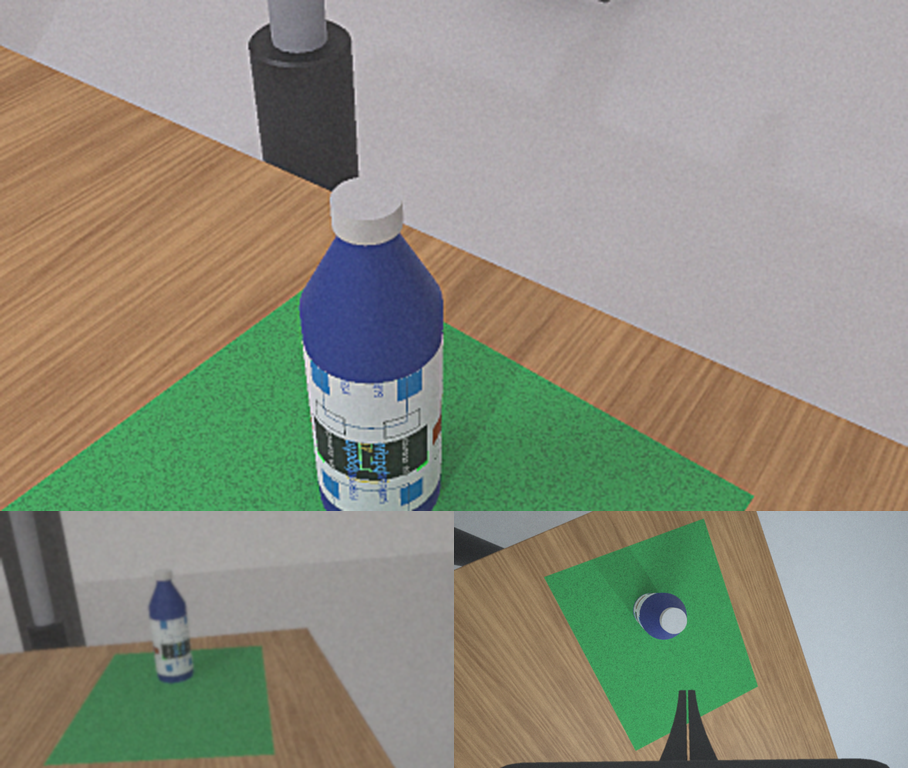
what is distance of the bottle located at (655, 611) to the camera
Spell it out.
thirty centimetres
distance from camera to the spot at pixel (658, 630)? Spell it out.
thirty-one centimetres
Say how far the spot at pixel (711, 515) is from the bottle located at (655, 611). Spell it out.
twenty-seven centimetres
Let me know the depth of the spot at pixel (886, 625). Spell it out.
one hundred seventy-three centimetres
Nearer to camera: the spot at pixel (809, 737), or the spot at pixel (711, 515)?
the spot at pixel (711, 515)
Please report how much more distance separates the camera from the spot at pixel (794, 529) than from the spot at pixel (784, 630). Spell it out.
eighty-six centimetres
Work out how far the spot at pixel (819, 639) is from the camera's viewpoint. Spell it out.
one hundred sixty centimetres
